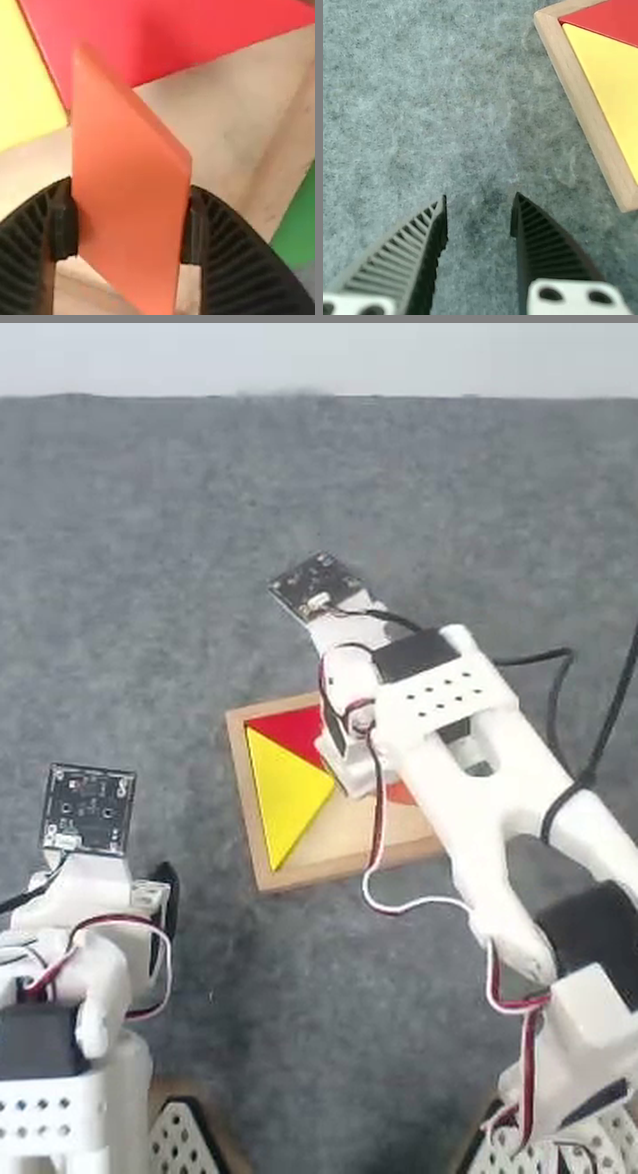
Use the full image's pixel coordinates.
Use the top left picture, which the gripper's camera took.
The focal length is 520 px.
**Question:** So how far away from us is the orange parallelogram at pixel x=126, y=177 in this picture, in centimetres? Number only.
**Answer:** 10.9

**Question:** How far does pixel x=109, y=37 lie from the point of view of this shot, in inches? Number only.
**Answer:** 5.2

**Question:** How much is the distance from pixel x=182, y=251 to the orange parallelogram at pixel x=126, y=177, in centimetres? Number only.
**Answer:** 2.2

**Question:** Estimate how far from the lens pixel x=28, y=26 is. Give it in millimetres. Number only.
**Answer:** 131

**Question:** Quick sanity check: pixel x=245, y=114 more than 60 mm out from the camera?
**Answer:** yes

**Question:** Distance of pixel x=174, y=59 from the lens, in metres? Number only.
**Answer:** 0.134

